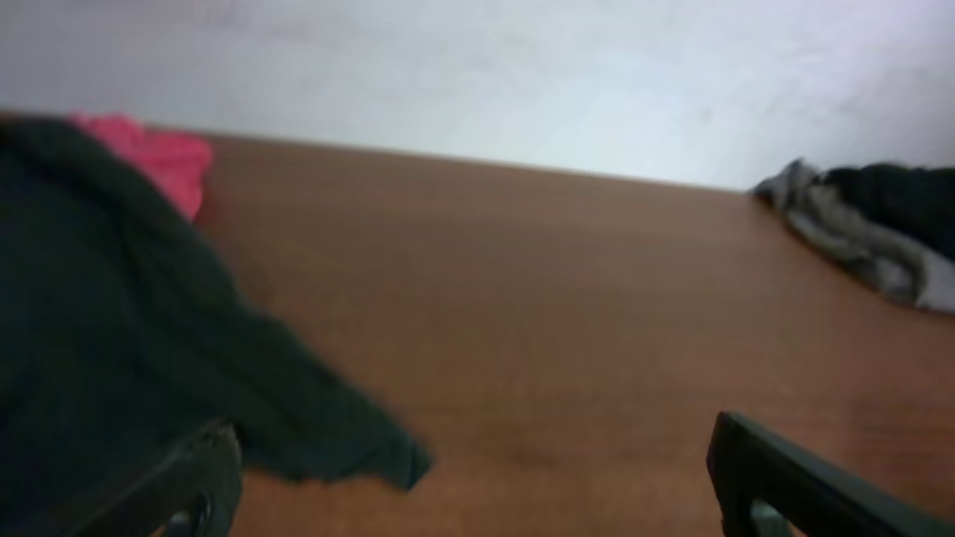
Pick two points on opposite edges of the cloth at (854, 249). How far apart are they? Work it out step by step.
Real span ≈ 6.2 cm
Edges: (843, 267), (874, 222)
Span in the image = √((874 - 843)² + (267 - 222)²) = 55 px
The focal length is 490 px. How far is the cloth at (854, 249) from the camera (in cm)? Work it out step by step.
Depth = focal length · real span / span in the image = 490 · 6.2 / 55 = 55.2 cm
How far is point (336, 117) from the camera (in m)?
0.560
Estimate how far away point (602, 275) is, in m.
0.447
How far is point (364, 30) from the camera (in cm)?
50.9
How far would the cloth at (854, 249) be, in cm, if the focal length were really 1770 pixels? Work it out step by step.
Depth = focal length · real span / span in the image = 1770 · 6.2 / 55 = 199.5 cm
